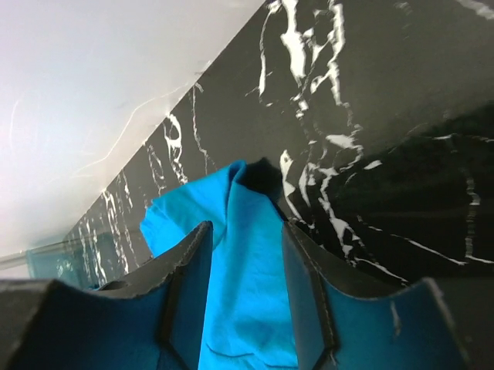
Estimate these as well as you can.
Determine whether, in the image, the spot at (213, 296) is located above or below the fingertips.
below

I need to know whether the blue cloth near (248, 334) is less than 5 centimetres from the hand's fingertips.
nope

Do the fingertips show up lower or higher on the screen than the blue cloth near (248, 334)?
higher

